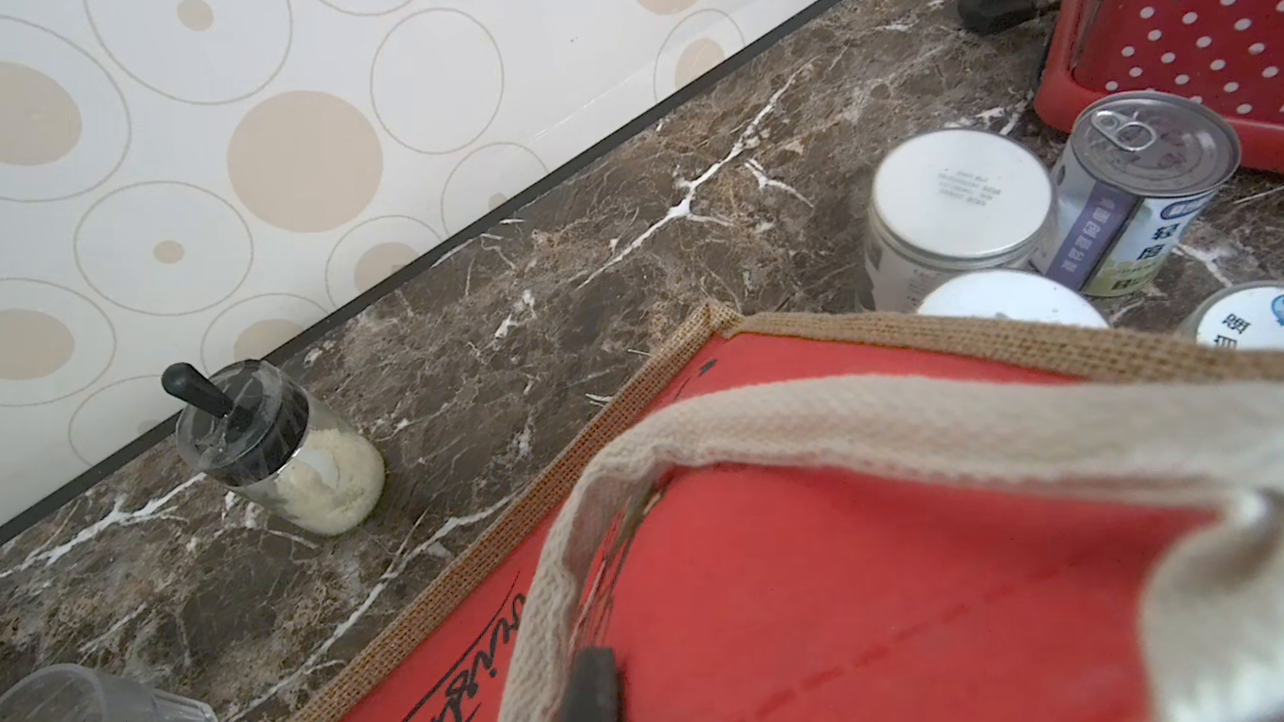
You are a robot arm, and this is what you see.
Taking depth into account, the shaker near (258, 435) and the tin near (1148, 161) are forty-nine centimetres apart.
The real-world length of the shaker near (258, 435) comes to approximately fourteen centimetres.
The camera sees the shaker near (258, 435) at a depth of thirty-three centimetres.
